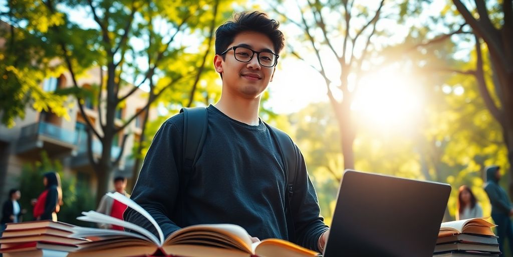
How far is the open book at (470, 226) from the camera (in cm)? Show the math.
Endpoints: (439, 227), (495, 227)
Actual span: about 24.8 cm
Apparent span = 495 - 439 = 56 px
Focal length: about 520 px
Depth = focal length * actual span / apparent span = 520 * 24.8 / 56 = 230.3 cm
